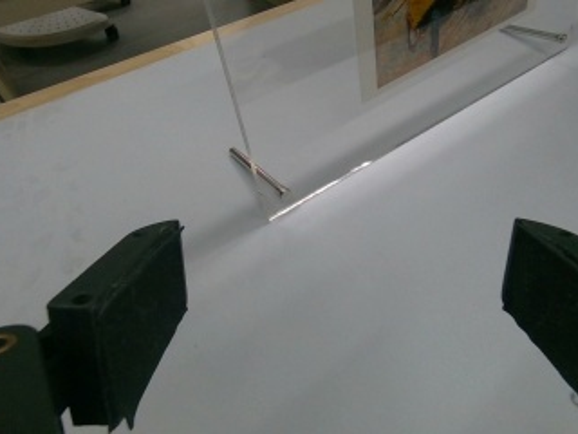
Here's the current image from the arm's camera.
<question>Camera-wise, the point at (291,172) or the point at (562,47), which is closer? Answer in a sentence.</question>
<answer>Comparing the point at (291,172) and the point at (562,47), the smaller distance from the camera belongs to the point at (291,172).</answer>
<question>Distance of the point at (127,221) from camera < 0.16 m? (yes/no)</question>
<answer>No</answer>
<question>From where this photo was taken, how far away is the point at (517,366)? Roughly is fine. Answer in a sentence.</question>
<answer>The z-distance from the camera to the point at (517,366) is 0.18 m.</answer>
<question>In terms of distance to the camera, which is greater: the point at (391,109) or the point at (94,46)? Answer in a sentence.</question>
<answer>Looking at the point at (391,109) and the point at (94,46), the one further back is the point at (94,46).</answer>
